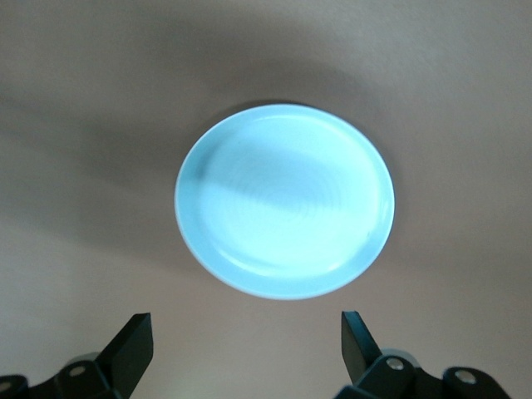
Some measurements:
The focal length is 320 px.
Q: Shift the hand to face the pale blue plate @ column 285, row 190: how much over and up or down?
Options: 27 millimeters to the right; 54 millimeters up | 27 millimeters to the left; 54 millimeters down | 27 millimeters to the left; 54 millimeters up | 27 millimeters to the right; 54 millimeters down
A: 27 millimeters to the right; 54 millimeters up
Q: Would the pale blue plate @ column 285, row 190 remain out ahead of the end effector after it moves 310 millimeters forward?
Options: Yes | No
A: No
